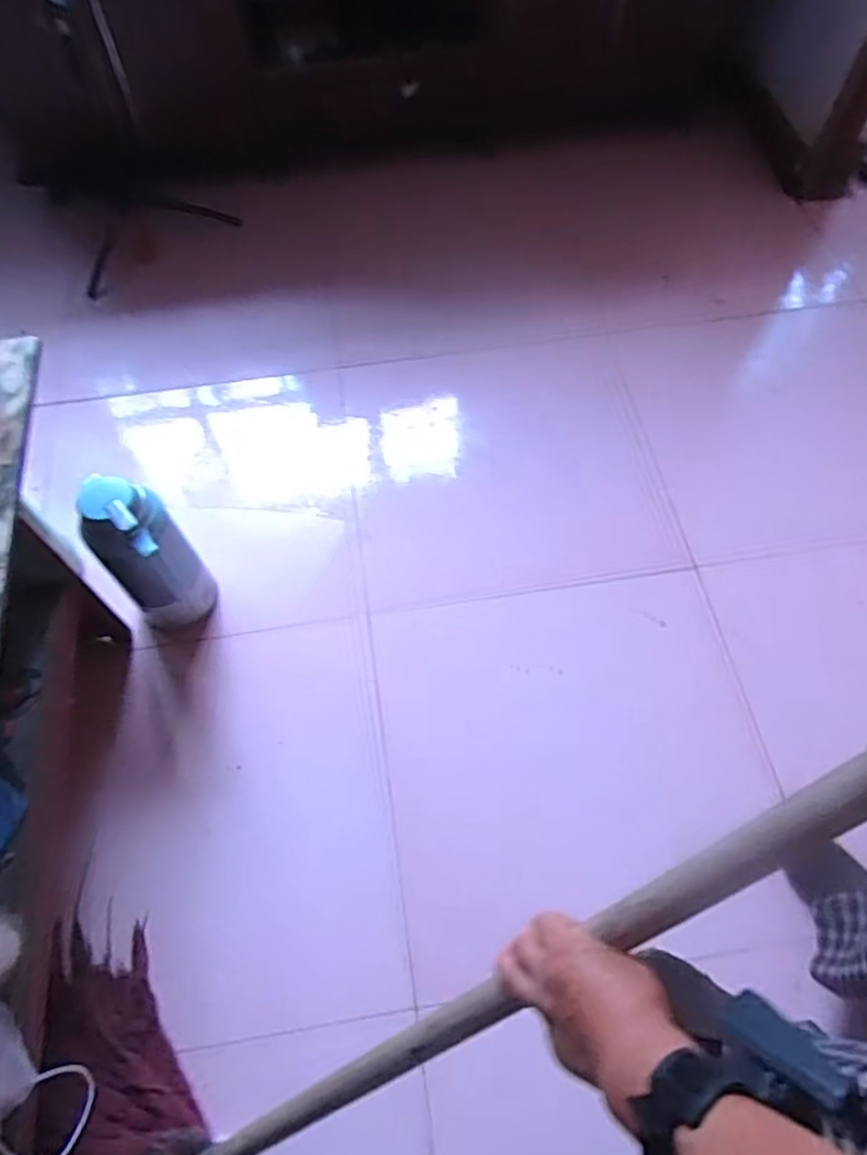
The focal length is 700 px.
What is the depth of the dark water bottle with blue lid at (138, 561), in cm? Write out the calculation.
Edges: (91, 475), (193, 624)
True span ~ 28.4 cm
Apparent span = sqrt((193 - 91)**2 + (624 - 475)**2) = 181 px
Distance from the camera = focal length * true span / apparent span = 700 * 28.4 / 181 = 109.8 cm
